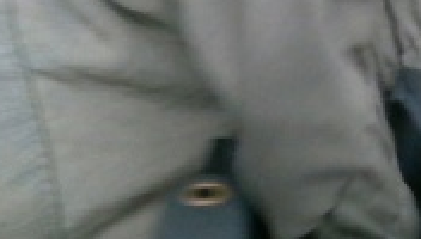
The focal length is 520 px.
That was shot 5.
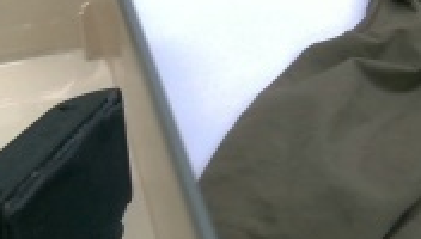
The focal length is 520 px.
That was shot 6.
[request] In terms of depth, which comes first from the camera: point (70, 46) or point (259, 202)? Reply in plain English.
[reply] Point (259, 202).
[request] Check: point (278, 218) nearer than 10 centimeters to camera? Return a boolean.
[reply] False
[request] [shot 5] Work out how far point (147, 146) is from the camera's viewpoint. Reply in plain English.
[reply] Around 9.4 centimeters.
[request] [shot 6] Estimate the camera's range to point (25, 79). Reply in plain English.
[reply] Approximately 32.5 centimeters.
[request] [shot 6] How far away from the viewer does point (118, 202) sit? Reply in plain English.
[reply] It's 9.4 centimeters away.
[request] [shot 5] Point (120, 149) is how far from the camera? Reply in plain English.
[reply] 9.4 centimeters from the camera.
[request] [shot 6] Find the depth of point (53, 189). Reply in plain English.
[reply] Somewhere near 7.4 centimeters.
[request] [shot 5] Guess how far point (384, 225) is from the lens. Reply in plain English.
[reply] I'd say 7.4 centimeters.
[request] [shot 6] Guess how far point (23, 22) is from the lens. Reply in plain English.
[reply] 31.9 centimeters, roughly.
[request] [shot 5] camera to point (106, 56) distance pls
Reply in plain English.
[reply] I'd say 9.3 centimeters.
